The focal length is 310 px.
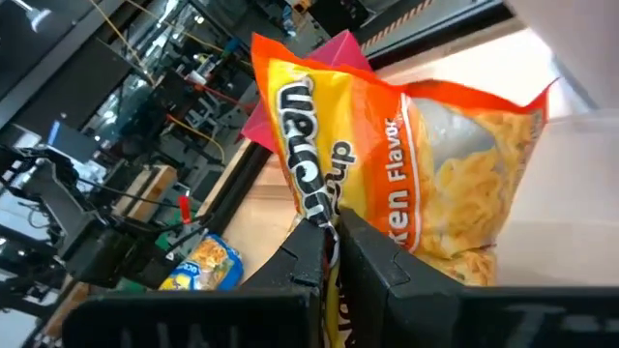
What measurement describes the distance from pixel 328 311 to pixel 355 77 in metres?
0.073

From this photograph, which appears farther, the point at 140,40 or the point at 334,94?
the point at 140,40

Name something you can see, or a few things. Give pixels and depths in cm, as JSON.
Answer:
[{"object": "orange packet", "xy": [416, 174], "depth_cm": 10.7}]

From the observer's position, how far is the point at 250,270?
14.81 inches

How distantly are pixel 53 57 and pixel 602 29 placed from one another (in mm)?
4482

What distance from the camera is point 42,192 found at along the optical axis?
48.1 centimetres

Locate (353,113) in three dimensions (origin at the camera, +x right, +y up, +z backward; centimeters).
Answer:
(1.5, 1.9, -10.4)

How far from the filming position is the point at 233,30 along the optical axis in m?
4.669

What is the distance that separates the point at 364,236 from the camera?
3.26 inches

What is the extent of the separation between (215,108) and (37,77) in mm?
1908

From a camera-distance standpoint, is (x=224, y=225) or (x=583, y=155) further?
(x=224, y=225)

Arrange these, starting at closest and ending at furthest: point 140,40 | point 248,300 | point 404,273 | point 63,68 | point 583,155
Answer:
1. point 248,300
2. point 404,273
3. point 583,155
4. point 63,68
5. point 140,40

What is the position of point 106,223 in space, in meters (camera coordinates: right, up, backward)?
(-0.259, -0.066, -0.408)

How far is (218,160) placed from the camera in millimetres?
3937

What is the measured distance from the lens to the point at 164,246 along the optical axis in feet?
1.516

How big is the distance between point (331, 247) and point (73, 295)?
156.8cm

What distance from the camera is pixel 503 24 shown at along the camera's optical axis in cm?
30.0

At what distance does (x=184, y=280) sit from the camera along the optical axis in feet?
1.336
